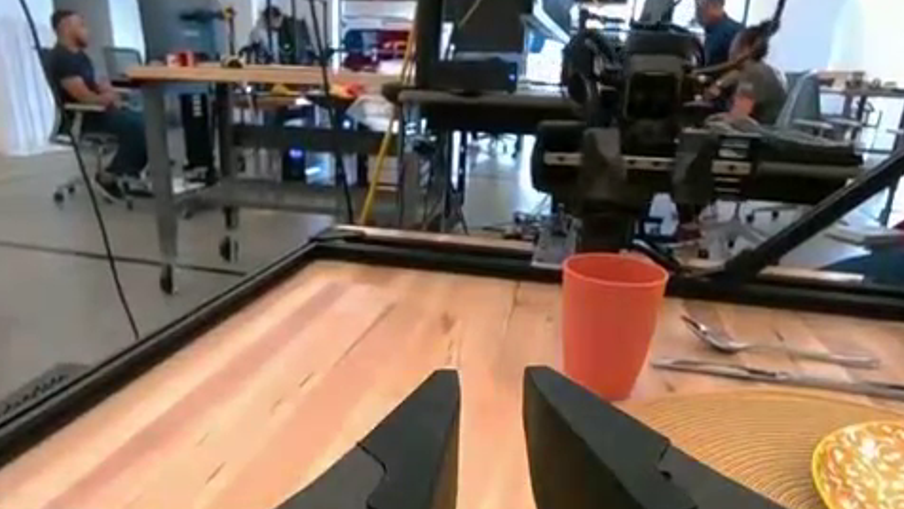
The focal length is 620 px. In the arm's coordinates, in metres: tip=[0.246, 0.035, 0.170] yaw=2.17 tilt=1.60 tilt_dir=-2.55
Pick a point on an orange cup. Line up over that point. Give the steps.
Orange cup: at (599, 321)
Where the gripper would land: below the image
Offset right in the image ~ 0.111 m
Offset up in the image ~ 0.326 m
Image right, in the arm's axes = (cos(yaw), sin(yaw)) = (cos(2.17), sin(2.17)) = (-0.564, 0.826)
Image up, in the arm's axes = (-sin(yaw), cos(yaw)) = (-0.826, -0.564)
Move = offset right * image right + offset up * image up = 0.111 * (-0.564, 0.826) + 0.326 * (-0.826, -0.564) = (-0.332, -0.092) m
Target = tip + move = (0.246, 0.035) + (-0.332, -0.092) = (-0.086, -0.057) m
Length of the move = sqrt((-0.332)**2 + (-0.092)**2) = 0.345 m
Lined up before the move (within 0.02 m)? 0.345 >= 0.02, so no
